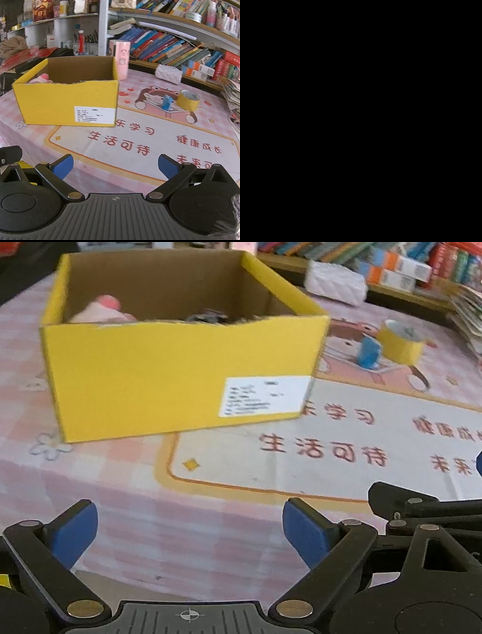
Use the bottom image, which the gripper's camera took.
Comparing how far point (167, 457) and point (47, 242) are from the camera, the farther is point (47, 242).
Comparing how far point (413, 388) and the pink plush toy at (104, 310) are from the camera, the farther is point (413, 388).
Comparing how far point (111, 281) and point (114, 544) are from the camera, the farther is point (111, 281).
